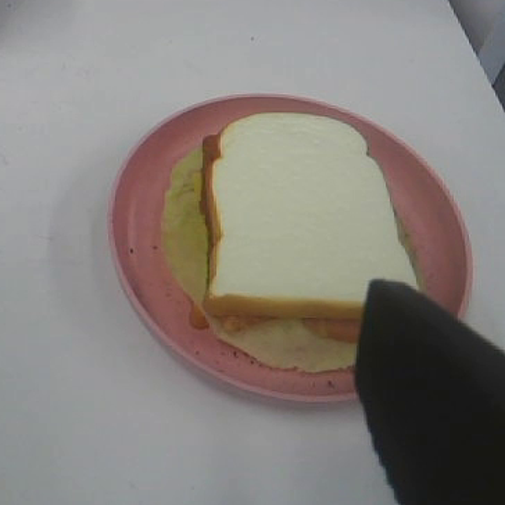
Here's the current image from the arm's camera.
- Distance the end effector must still advance to draw level with the sandwich at (301, 214)? Tell me briefly.
- Approx. 23.9 cm.
- How far forward is the round pink plate at (149, 243), measured from the fingertips along where the gripper points? Tell me briefly.
- 26.8 cm more.
- hand lined up w/ the sandwich at (301, 214) to within 5 cm? Write 1 for yes and 0 for no.
- 0
